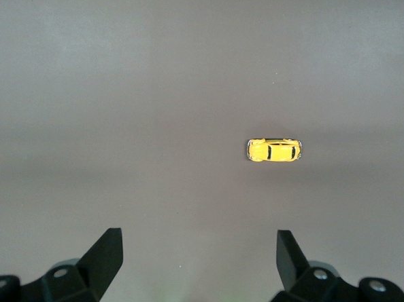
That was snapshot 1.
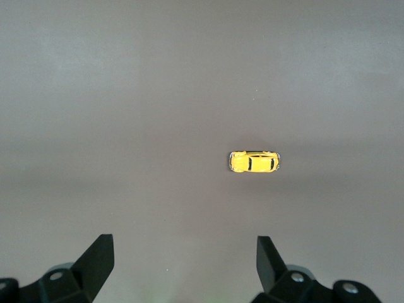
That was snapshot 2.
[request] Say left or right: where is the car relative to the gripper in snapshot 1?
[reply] right
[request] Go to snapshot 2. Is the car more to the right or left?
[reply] right
